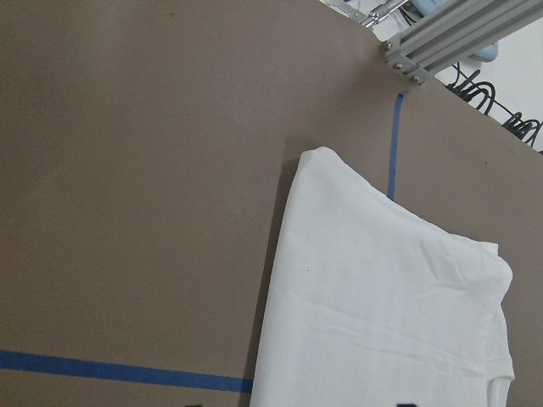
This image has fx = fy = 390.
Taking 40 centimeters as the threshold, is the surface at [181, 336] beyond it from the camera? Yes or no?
no
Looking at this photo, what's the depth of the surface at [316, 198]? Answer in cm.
37 centimeters
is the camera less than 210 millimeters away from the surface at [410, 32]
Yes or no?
no
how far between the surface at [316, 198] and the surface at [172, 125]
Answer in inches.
6 inches
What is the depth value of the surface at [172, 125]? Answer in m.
0.32 meters
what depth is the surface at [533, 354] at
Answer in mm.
533 millimeters
